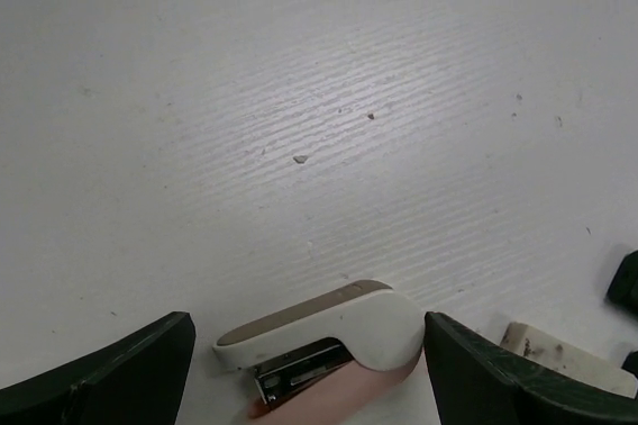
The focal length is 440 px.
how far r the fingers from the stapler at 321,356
0.6 inches
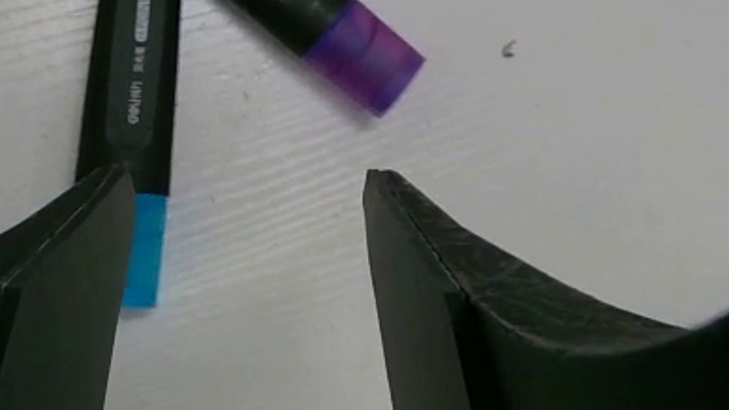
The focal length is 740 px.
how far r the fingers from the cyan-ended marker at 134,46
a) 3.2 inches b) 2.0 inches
a
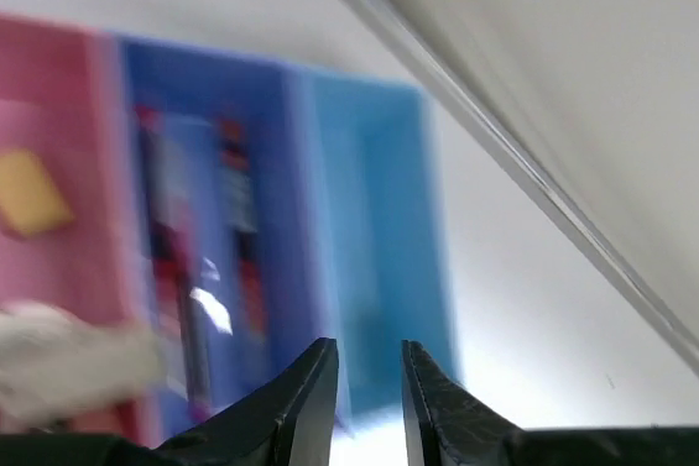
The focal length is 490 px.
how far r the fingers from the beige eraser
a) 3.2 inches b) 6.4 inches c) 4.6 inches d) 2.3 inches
b
